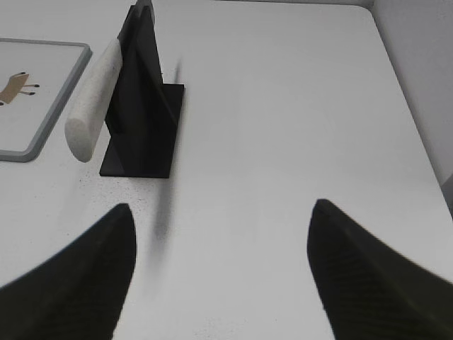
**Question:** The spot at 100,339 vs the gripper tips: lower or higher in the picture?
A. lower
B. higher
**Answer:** A

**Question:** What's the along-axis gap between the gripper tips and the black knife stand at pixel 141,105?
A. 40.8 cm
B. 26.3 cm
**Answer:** B

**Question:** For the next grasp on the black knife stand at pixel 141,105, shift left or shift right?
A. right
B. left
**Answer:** B

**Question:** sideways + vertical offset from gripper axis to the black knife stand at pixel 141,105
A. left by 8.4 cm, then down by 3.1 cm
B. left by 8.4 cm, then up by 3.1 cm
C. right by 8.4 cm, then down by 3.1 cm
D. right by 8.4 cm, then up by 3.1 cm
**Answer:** A

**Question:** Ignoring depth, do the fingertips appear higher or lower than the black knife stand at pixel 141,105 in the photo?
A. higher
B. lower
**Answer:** B

